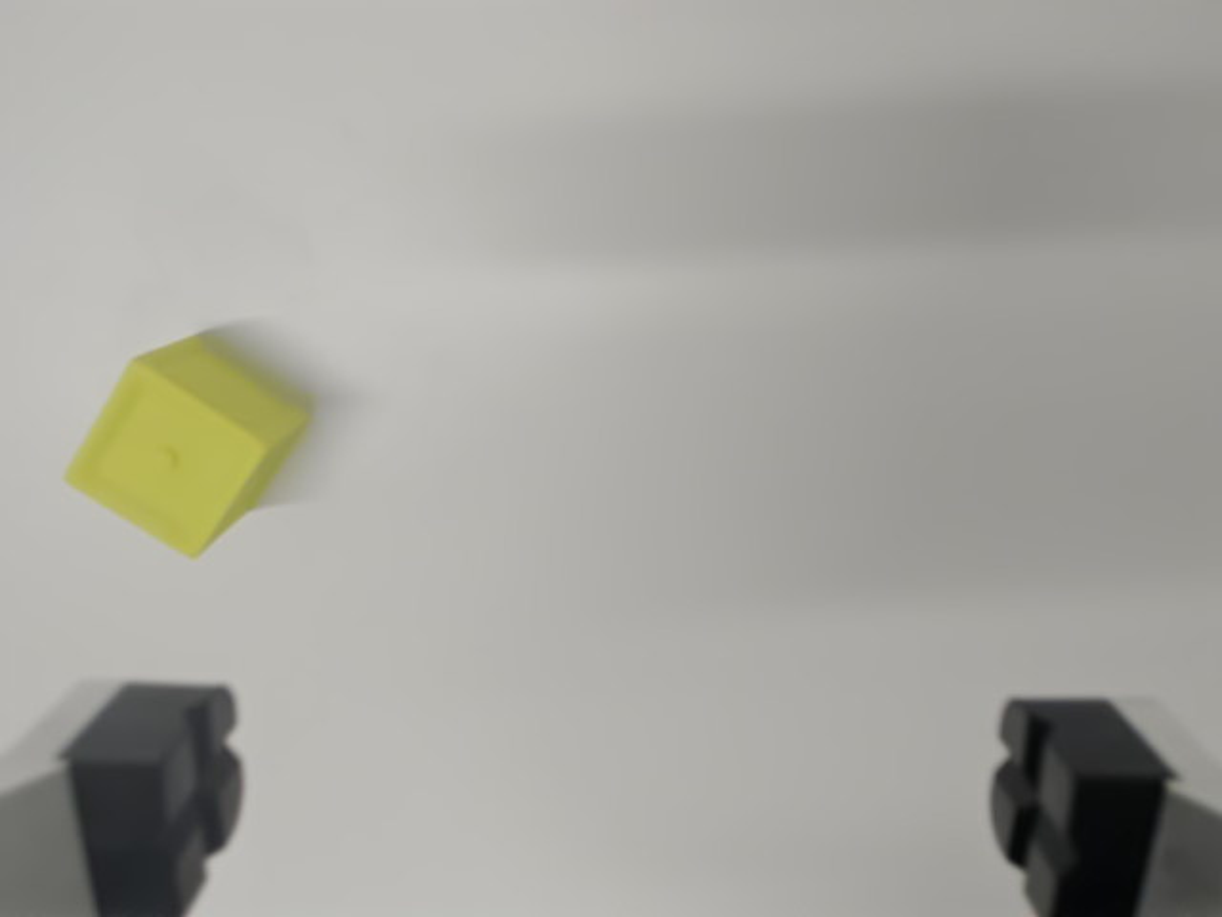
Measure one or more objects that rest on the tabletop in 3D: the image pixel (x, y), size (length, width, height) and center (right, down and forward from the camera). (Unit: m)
- yellow cube: [191, 436], [0.058, 0.056, 0.053], [-0.155, -0.006, 0.372] m

